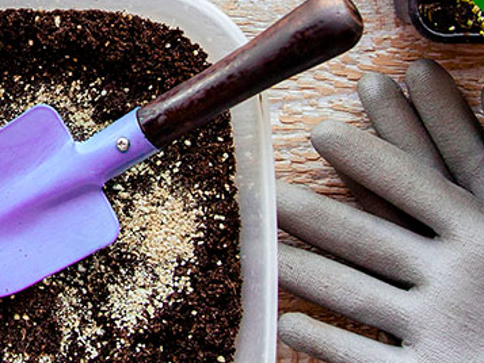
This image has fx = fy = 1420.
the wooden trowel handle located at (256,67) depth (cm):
53.3
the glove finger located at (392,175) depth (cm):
61.9
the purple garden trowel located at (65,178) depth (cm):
58.8
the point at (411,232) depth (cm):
62.6
